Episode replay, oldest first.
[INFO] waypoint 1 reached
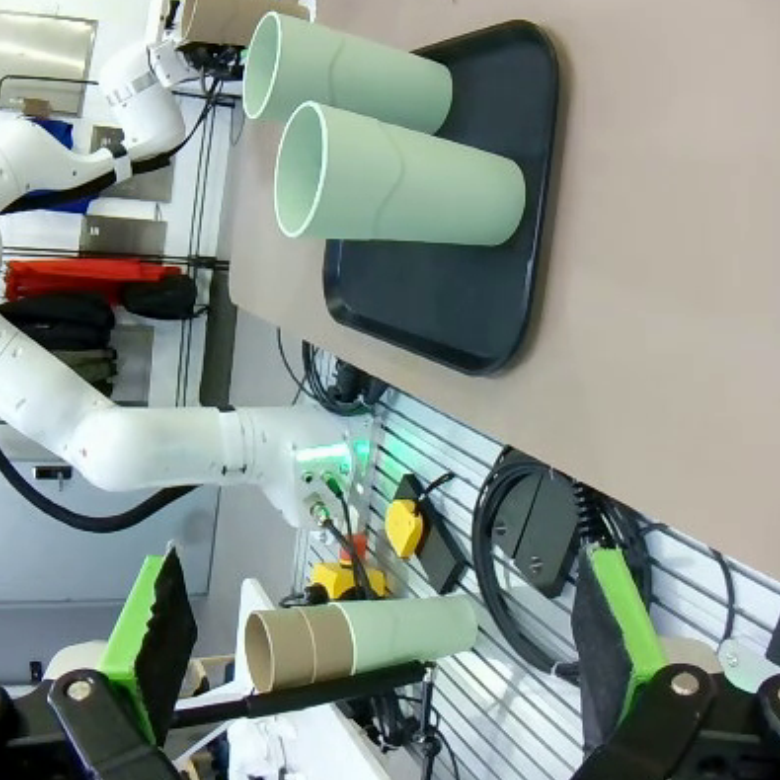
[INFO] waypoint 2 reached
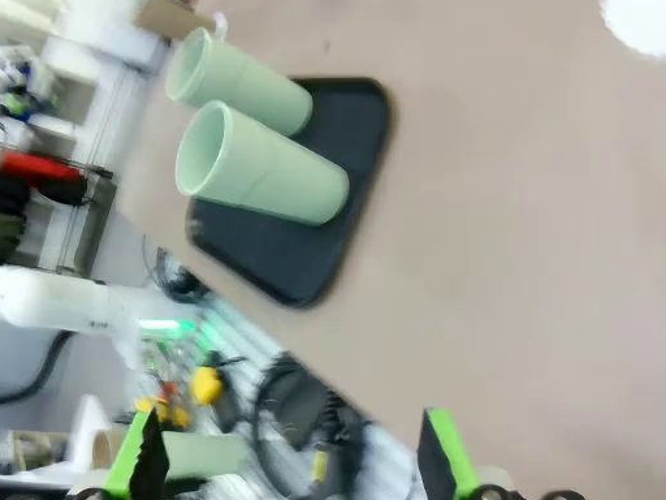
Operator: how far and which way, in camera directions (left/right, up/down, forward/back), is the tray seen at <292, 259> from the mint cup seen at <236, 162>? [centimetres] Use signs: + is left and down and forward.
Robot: (-5.0, 7.4, 14.9)
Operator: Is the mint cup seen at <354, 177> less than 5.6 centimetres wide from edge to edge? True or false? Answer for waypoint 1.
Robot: False
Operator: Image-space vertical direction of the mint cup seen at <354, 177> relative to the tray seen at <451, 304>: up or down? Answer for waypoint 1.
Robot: up
